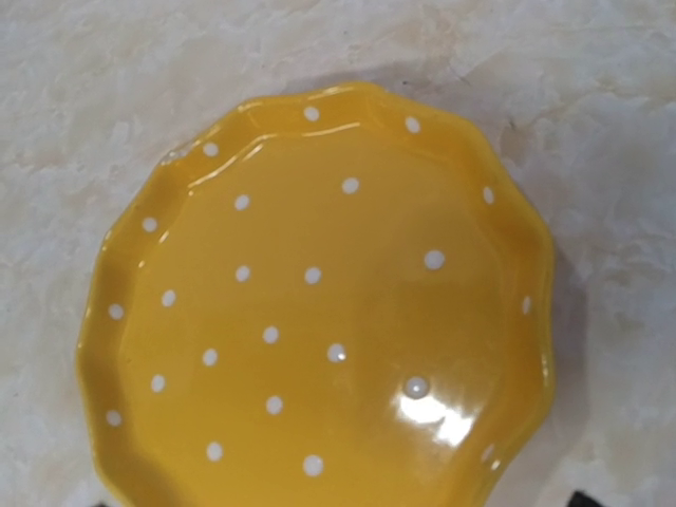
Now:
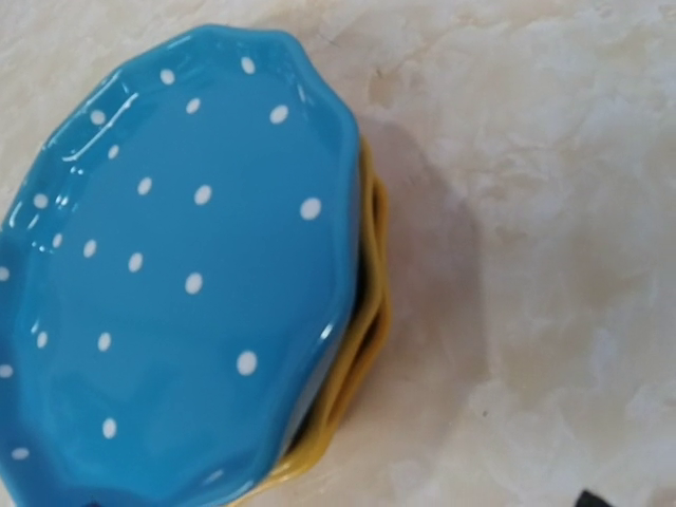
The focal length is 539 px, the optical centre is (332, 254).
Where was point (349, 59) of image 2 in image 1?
[480, 102]
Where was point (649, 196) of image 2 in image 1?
out of view
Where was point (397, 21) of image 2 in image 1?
[534, 71]
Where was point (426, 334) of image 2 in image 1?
hidden
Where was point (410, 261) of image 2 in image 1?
hidden
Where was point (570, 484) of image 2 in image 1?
out of view
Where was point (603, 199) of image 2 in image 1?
out of view
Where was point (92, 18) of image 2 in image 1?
out of view
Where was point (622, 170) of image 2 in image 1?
out of view
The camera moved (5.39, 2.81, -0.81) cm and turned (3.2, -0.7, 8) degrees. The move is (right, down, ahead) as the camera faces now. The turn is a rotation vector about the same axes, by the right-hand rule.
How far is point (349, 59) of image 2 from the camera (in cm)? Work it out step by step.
In image 1: (480, 102)
Lens distortion: small
With the camera's turn undone = (480, 102) rotated by (-3.2, 0.7, -8) degrees = (465, 114)
Shift in x = 465 − 349 = 116 px
Pixels from centre = 465 − 332 = 133 px
Depth = (focal length × move right − pixels from centre × move ahead) / shift = (539 × 5.39 − 133 × (-0.81)) / 116 = (2905.21 − (-107.73)) / 116 = 3012.94 / 116 = 26.0 cm
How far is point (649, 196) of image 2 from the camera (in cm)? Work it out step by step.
In image 1: out of view, so can't triangulate
Depth by eye ≈ 18.5 cm
